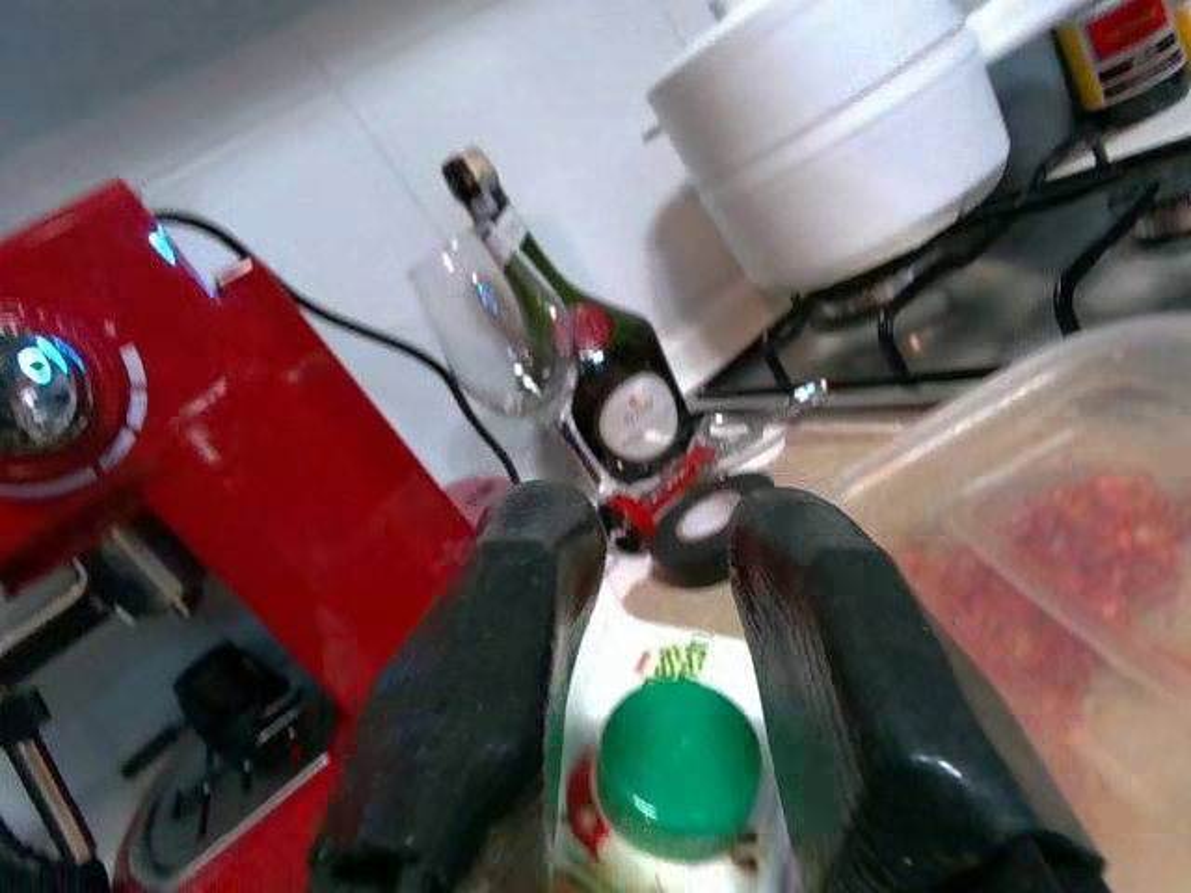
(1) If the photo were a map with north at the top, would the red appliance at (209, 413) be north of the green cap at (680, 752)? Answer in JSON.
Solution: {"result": "yes"}
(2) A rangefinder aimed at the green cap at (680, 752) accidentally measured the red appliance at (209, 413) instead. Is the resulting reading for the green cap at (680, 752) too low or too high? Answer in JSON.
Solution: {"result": "too high"}
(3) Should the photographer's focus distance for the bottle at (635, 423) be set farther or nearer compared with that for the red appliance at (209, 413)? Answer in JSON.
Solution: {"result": "farther"}
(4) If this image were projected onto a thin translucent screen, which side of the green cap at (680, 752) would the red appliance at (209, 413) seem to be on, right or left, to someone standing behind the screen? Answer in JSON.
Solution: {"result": "right"}
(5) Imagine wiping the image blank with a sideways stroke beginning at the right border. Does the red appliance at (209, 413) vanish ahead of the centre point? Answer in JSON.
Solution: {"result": "no"}
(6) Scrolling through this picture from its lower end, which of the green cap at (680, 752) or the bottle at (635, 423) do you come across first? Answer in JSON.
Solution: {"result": "the green cap"}
